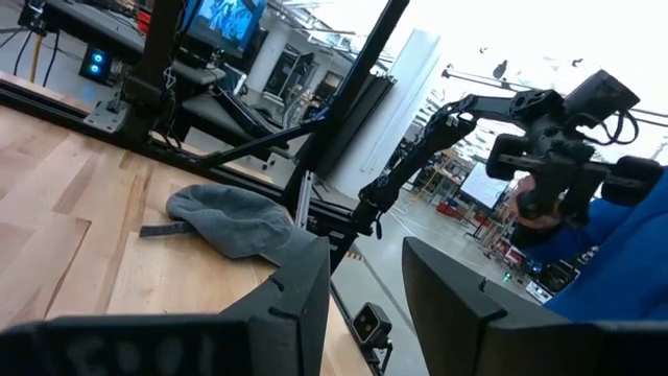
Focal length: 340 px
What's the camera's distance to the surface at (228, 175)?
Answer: The surface at (228, 175) has a depth from the camera of 25.2 inches.
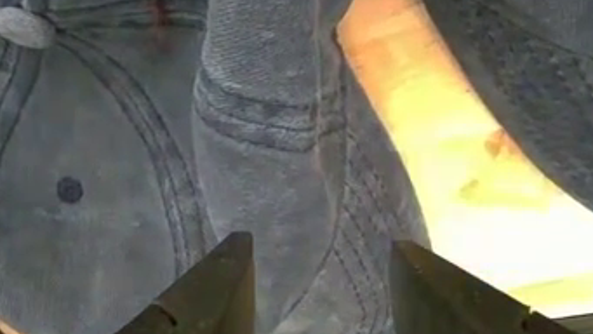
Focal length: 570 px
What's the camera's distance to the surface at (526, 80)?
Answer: The surface at (526, 80) has a depth from the camera of 6.2 inches.
